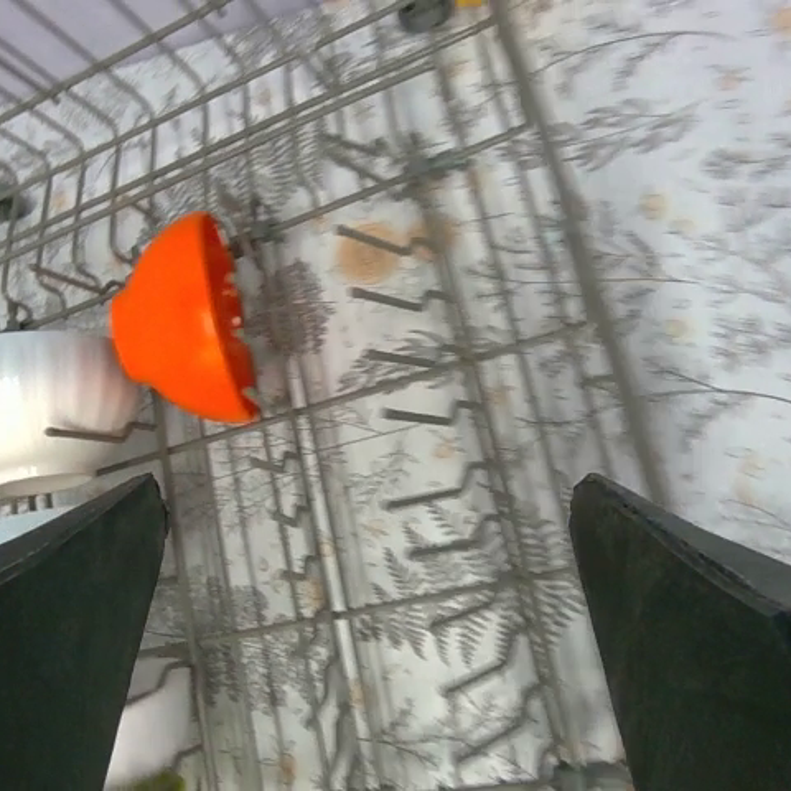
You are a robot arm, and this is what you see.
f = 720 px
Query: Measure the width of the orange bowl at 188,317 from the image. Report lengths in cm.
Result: 6.7 cm
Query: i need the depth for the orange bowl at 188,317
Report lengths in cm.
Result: 33.1 cm
